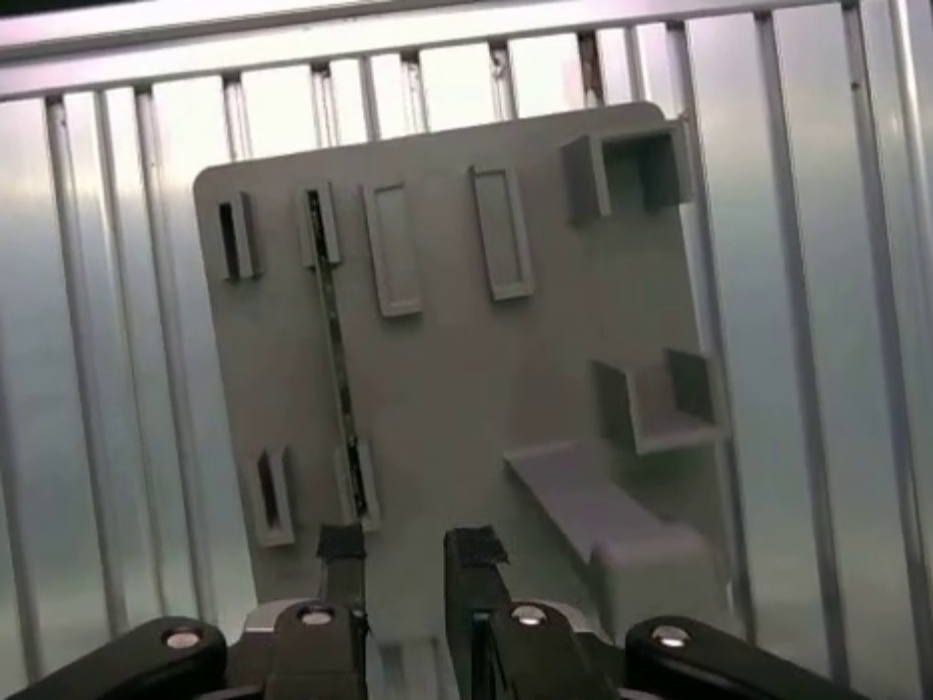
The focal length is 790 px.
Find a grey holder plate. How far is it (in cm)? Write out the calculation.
Position in the image: (534, 391)
Endpoints: (233, 424), (704, 359)
Apparent size = √((704 − 233)² + (424 − 359)²) = 475 px
Physical size ≈ 19.8 cm
Distance = focal length × physical size / apparent size = 790 × 19.8 / 475 = 32.9 cm
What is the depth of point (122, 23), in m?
0.35
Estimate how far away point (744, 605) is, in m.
0.35
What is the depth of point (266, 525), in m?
0.32
